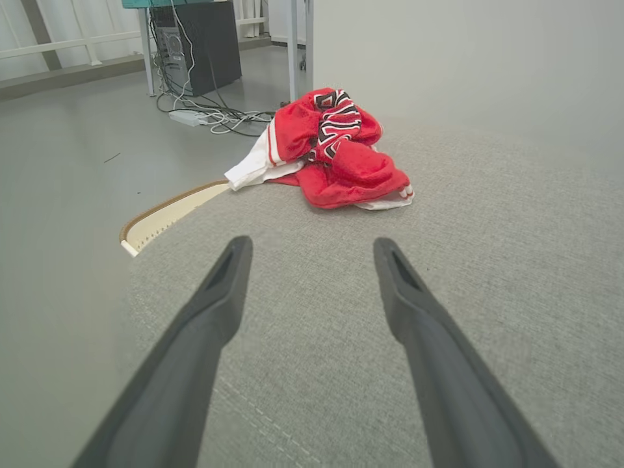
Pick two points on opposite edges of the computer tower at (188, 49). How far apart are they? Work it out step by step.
Physical size ≈ 41.9 cm
Edge pixels: (159, 53), (238, 44)
Apparent size = √((238 - 159)² + (53 - 44)²) = 80 px
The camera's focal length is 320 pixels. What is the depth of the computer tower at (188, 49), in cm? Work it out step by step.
Depth = focal length × physical size / apparent size = 320 × 41.9 / 80 = 167.6 cm
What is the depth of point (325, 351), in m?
0.19
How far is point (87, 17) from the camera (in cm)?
182.4
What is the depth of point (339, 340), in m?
0.19
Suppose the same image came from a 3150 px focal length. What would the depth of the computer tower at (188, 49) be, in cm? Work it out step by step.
Depth = focal length × physical size / apparent size = 3150 × 41.9 / 80 = 1649.8 cm
